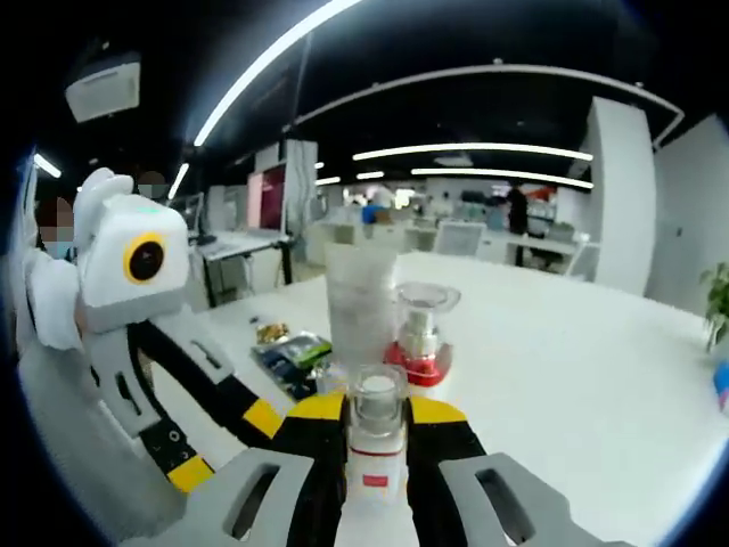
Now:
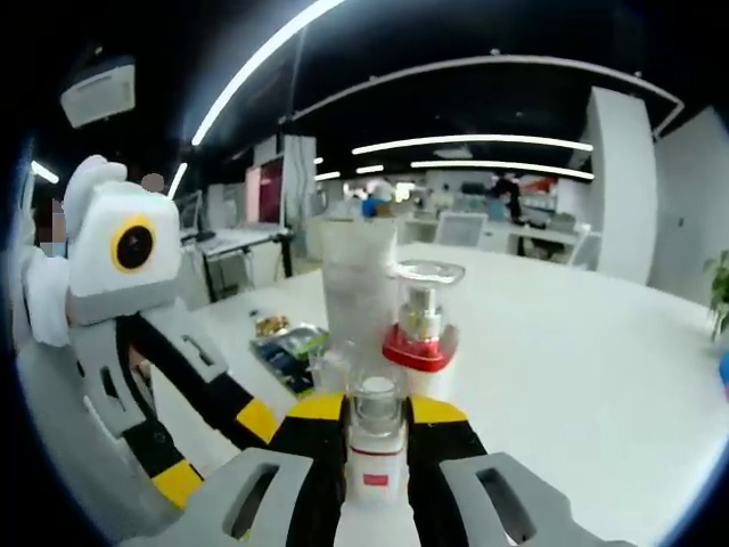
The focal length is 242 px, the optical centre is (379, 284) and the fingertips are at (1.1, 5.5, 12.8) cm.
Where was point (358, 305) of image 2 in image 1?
[359, 323]
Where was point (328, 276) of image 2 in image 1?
[332, 294]
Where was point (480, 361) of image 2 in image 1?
[475, 373]
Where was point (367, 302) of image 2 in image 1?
[368, 320]
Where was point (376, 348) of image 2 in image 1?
[376, 362]
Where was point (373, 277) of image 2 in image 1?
[374, 298]
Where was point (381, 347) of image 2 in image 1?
[381, 361]
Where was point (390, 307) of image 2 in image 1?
[390, 325]
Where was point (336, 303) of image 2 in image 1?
[339, 320]
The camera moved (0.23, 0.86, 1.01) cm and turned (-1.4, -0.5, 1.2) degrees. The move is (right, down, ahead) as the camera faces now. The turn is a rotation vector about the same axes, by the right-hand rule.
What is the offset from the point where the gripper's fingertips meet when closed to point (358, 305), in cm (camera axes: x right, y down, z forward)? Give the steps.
In image 1: (359, 323)
Lens distortion: small
Corrected for the turn = (359, 323) rotated by (1.4, 0.5, -1.2) degrees = (362, 317)
Shift in y = 317 − 305 = 12 px
Pixels from centre = 317 − 284 = 33 px
Depth = (focal length × move down − pixels from centre × move ahead) ÷ shift = (242 × 0.86 − 33 × 1.01) ÷ 12 = (208.12 − 33.33) ÷ 12 = 174.79 ÷ 12 = 14.6 cm
Right of the camera = (x − centre x) × depth ÷ focal length = (358 − 379) × 14.6 ÷ 242 = -1.3 cm
Down from the camera = (y − centre y) × depth ÷ focal length = (305 − 284) × 14.6 ÷ 242 = 1.3 cm
From the fingertips = (right, down, depth) − fingertips = (-1.3, 1.3, 14.6) − (1.1, 5.5, 12.8) = (-2.4, -4.2, 1.8) cm
Between the fingers? no
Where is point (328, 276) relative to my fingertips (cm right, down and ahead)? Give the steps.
In image 1: (332, 294)
Lens distortion: small
Corrected for the turn = (332, 294) rotated by (1.4, 0.5, -1.2) degrees = (334, 289)
Shift in y = 289 − 276 = 13 px
Pixels from centre = 289 − 284 = 5 px
Depth = (focal length × move down − pixels from centre × move ahead) ÷ shift = (242 × 0.86 − 5 × 1.01) ÷ 13 = (208.12 − 5.05) ÷ 13 = 203.07 ÷ 13 = 15.6 cm
Right of the camera = (x − centre x) × depth ÷ focal length = (328 − 379) × 15.6 ÷ 242 = -3.3 cm
Down from the camera = (y − centre y) × depth ÷ focal length = (276 − 284) × 15.6 ÷ 242 = -0.5 cm
From the fingertips = (right, down, depth) − fingertips = (-3.3, -0.5, 15.6) − (1.1, 5.5, 12.8) = (-4.4, -6.0, 2.8) cm
Between the fingers? no
